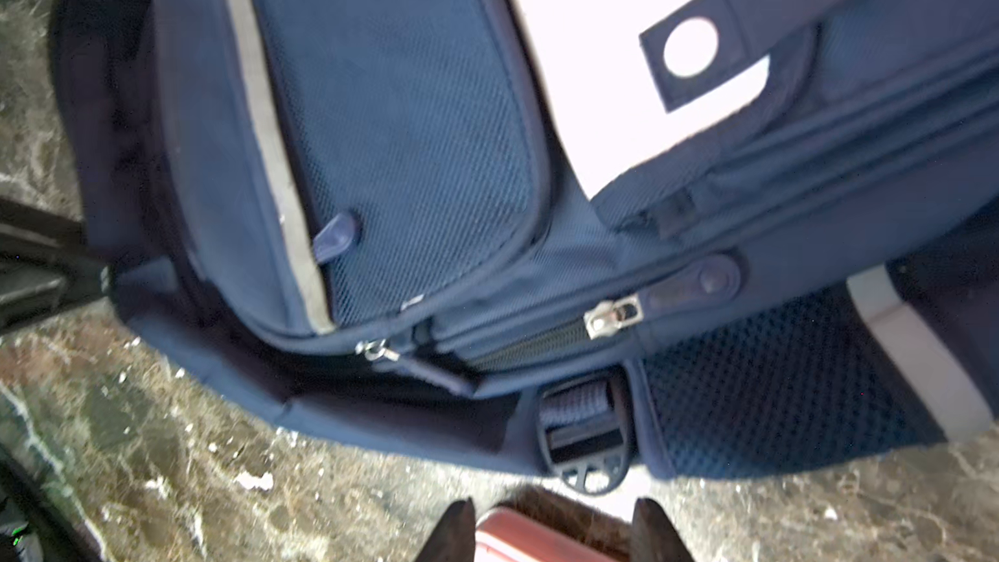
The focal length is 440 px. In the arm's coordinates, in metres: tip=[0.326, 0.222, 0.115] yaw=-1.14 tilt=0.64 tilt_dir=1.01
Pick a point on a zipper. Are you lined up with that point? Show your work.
Zipper: pixel (698, 288)
Spot straight below the gripper: (603, 448)
Offset right in the image: about 0.031 m
Offset up in the image: about 0.048 m
Image right, in the arm's axes = (cos(yaw), sin(yaw)) = (cos(-1.14), sin(-1.14)) = (0.418, -0.909)
Image up, in the arm's axes = (-sin(yaw), cos(yaw)) = (0.909, 0.418)
Move = offset right * image right + offset up * image up = 0.031 * (0.418, -0.909) + 0.048 * (0.909, 0.418) = (0.057, -0.008) m
Target = tip + move = (0.326, 0.222) + (0.057, -0.008) = (0.383, 0.214) m
Distance to move = sqrt(0.057^2 + (-0.008)^2) = 0.058 m
Lined up (within 0.02 m)? 0.058 >= 0.02, so no
